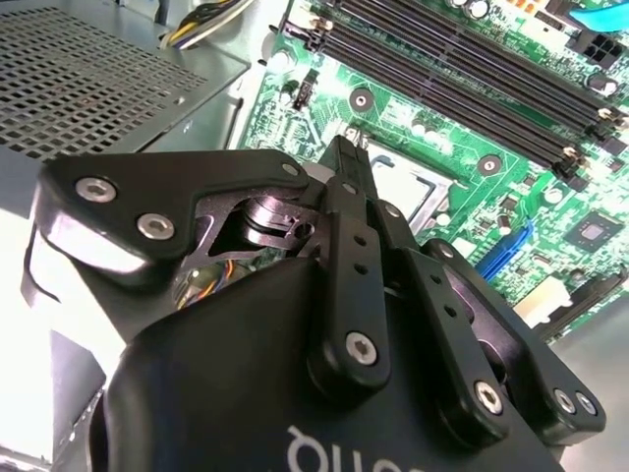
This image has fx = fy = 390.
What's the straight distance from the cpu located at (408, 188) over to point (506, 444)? 15.3 centimeters
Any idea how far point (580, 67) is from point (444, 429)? 17.4 centimeters
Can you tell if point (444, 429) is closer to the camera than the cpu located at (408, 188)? yes
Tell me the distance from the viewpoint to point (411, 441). 6.7 centimeters
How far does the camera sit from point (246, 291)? 7.8 centimeters
